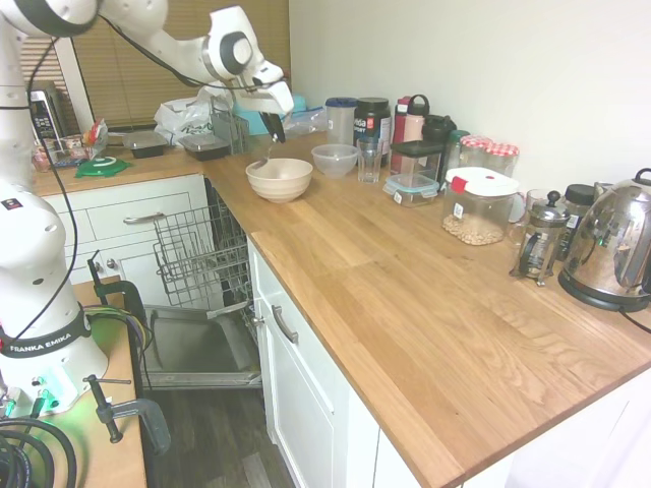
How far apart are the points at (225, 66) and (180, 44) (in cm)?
12.5
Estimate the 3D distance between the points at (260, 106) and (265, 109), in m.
0.019
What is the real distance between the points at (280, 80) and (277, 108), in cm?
6.6
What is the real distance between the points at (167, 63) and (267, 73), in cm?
22.5
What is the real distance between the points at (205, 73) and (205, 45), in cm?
5.8
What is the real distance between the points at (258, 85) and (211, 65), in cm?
13.1
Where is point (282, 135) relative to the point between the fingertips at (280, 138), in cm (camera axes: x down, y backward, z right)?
-0.6, 1.1, 0.7
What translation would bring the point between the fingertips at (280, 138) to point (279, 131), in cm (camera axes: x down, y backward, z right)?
-1.3, 2.7, 0.0
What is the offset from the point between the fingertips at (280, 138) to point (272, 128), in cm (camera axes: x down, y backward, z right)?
-2.1, 2.7, -2.0
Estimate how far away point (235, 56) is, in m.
0.854
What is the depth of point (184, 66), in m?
0.882
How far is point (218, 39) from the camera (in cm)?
84.0
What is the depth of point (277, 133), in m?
1.092
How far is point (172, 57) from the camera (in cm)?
85.3
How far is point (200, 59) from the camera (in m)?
0.862
